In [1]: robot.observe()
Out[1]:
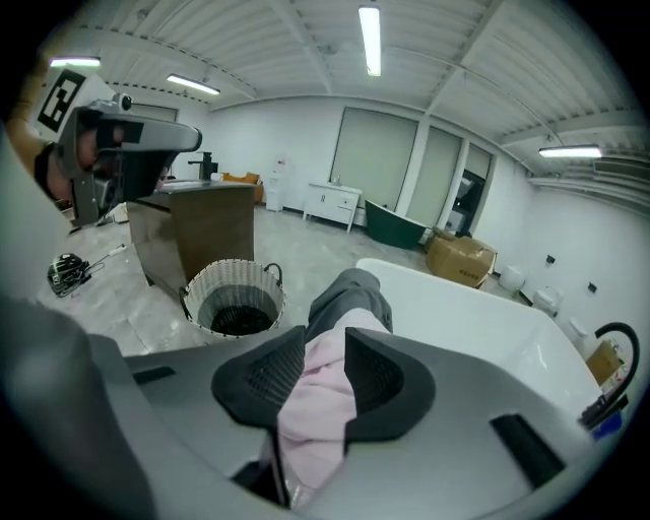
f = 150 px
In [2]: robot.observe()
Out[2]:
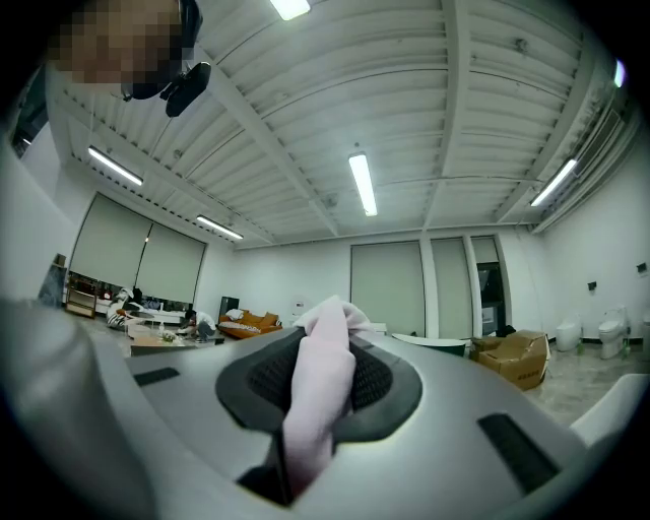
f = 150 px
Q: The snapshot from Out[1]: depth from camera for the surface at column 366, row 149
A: About 280 centimeters.
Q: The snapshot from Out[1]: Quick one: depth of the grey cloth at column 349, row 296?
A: About 36 centimeters.
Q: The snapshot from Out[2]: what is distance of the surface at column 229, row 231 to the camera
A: About 323 centimeters.
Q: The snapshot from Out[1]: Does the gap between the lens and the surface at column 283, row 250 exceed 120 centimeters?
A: Yep.
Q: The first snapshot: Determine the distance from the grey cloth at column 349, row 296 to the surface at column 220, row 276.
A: About 65 centimeters.
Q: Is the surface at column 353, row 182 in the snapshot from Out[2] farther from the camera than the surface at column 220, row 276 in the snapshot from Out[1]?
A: Yep.
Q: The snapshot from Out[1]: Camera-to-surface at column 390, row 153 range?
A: About 271 centimeters.
